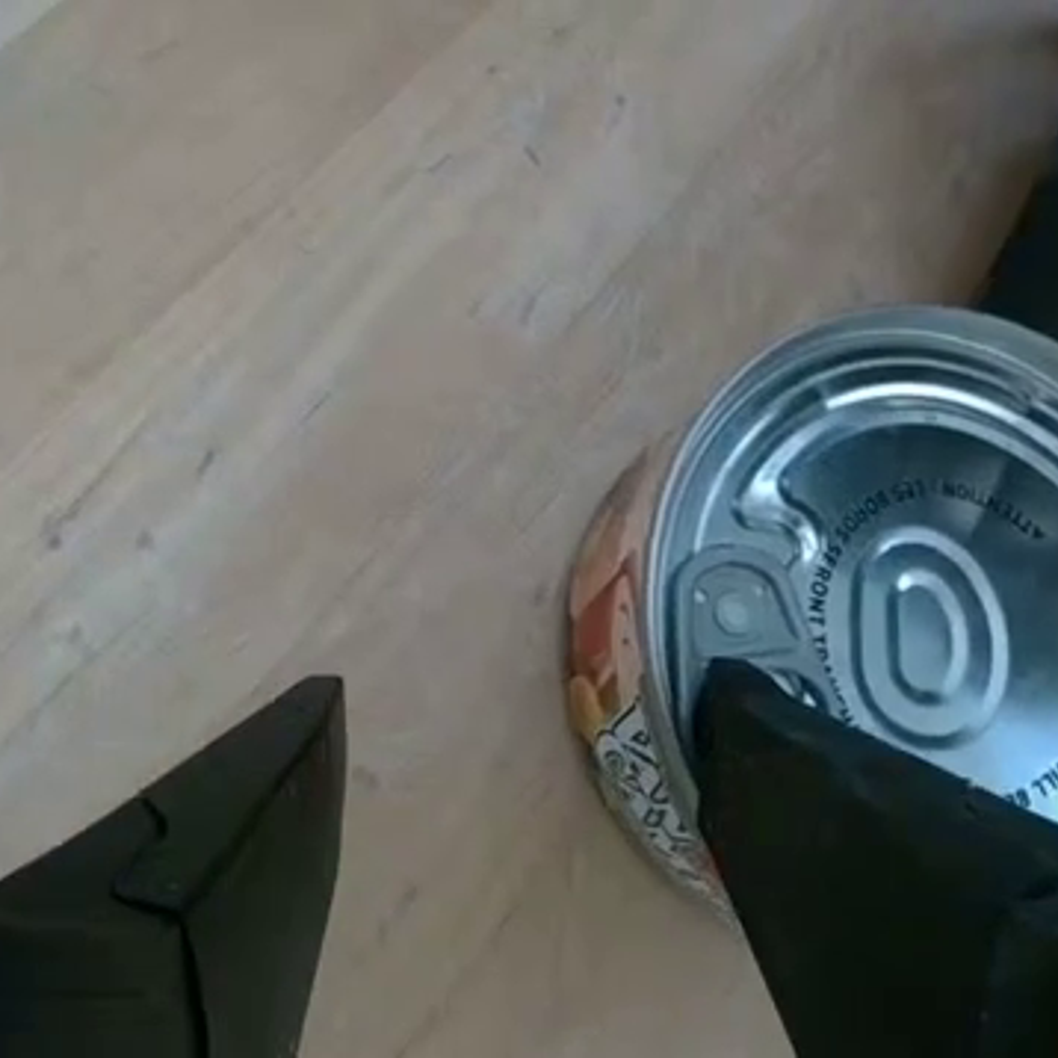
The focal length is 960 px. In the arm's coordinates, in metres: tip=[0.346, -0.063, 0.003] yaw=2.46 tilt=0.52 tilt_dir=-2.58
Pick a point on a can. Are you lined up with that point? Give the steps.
Can: at (926, 527)
Going straight down, the gripper lands at: (488, 700)
Gap right in the image ≈ 0.064 m
Gap up in the image ≈ 0.024 m
Image right, in the arm's axes = (cos(yaw), sin(yaw)) = (cos(2.46), sin(2.46)) = (-0.777, 0.630)
Image up, in the arm's axes = (-sin(yaw), cos(yaw)) = (-0.630, -0.777)
Move = gap right × image right + gap up × image up = 0.064 × (-0.777, 0.630) + 0.024 × (-0.630, -0.777) = (-0.065, 0.022) m
Goal = tip + move = (0.346, -0.063) + (-0.065, 0.022) = (0.281, -0.041) m
Distance to move = √((-0.065)² + 0.022²) = 0.069 m
Lined up (within 0.02 m)? 0.069 ≥ 0.02, so no
